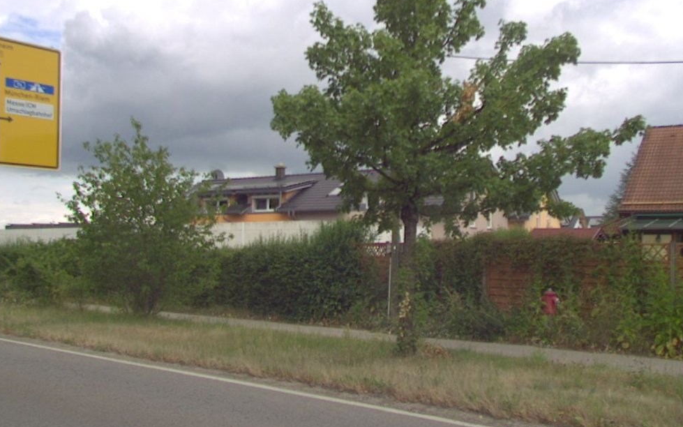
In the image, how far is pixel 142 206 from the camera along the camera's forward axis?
522 inches

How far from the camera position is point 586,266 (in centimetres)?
1384

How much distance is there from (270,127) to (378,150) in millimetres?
1814

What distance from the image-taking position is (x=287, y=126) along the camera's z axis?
9.03 metres

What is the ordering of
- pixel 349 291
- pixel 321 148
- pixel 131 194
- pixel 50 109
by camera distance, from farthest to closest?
1. pixel 50 109
2. pixel 349 291
3. pixel 131 194
4. pixel 321 148

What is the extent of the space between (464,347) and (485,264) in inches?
120

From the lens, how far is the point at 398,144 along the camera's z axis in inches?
333

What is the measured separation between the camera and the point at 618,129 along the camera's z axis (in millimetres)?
8732

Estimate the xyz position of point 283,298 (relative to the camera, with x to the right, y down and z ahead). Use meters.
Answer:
(-1.49, 2.12, 17.84)

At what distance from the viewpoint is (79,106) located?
21.3 metres

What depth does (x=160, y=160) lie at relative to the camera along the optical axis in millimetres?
13023

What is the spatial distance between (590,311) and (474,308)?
2290 millimetres

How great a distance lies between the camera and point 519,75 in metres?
10.2

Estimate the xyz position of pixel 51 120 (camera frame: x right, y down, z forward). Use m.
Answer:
(-8.72, -2.72, 20.83)

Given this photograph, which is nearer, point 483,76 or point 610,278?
point 483,76

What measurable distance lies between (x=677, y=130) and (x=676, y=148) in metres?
2.24

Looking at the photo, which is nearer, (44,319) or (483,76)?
(483,76)

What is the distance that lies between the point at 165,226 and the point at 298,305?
4331mm

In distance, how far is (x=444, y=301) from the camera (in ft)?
51.6

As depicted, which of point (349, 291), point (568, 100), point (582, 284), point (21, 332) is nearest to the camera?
point (568, 100)

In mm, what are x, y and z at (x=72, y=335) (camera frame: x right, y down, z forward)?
(-4383, 1940, 11250)

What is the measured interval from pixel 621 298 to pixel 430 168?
236 inches

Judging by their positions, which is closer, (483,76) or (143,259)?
(483,76)
